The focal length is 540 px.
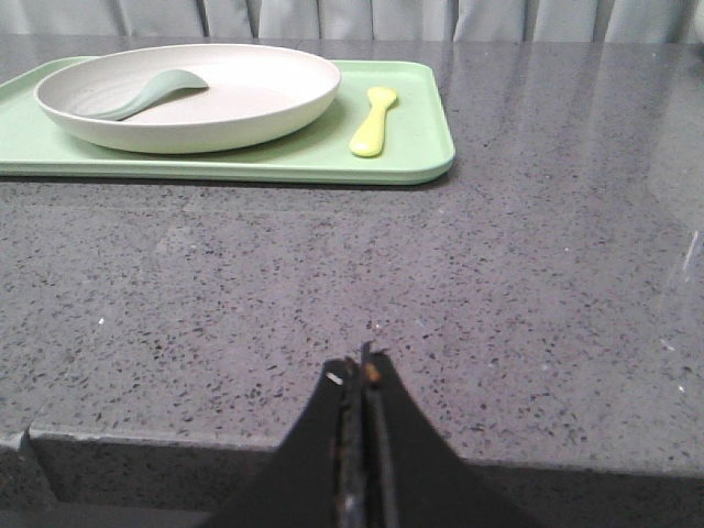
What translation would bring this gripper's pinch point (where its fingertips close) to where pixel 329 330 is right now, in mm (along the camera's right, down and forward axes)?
(-11, 0, 104)

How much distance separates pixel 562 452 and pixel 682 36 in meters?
0.703

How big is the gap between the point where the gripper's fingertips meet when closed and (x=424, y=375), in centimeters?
8.8

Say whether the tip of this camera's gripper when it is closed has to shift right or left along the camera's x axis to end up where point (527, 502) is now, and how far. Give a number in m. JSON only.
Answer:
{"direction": "right", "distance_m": 0.054}

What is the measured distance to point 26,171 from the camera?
1.104ft

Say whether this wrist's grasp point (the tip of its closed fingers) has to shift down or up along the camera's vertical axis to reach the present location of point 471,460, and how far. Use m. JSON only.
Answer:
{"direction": "down", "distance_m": 0.033}

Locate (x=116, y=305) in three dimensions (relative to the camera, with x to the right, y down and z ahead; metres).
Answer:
(-0.100, 0.023, 0.235)

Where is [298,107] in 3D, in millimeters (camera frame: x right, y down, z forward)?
(-33, -96, 362)

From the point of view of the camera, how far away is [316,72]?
0.470m

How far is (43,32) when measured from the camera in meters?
0.734

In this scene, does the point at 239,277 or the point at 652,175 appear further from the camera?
the point at 652,175

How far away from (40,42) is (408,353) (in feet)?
2.289

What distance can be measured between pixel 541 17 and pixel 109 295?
63.6 centimetres

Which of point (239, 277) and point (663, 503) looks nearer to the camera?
point (663, 503)

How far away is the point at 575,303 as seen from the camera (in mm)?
236

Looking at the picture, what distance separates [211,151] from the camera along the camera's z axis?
1.172ft

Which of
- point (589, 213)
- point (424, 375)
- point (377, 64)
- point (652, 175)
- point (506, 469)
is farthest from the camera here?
point (377, 64)

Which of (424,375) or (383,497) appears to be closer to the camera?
(383,497)

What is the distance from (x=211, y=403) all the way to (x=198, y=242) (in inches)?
4.35

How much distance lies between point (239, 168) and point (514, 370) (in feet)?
0.660

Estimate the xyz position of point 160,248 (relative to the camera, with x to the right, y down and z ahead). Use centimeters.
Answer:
(-9.5, -0.2, 27.4)

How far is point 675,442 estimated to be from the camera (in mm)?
174

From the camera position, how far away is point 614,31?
679mm

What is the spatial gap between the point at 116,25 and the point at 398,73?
41.8 cm

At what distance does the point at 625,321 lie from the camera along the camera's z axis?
22.5 cm

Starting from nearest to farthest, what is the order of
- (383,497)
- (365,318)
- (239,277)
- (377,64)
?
(383,497), (365,318), (239,277), (377,64)

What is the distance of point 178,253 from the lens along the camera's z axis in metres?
0.270
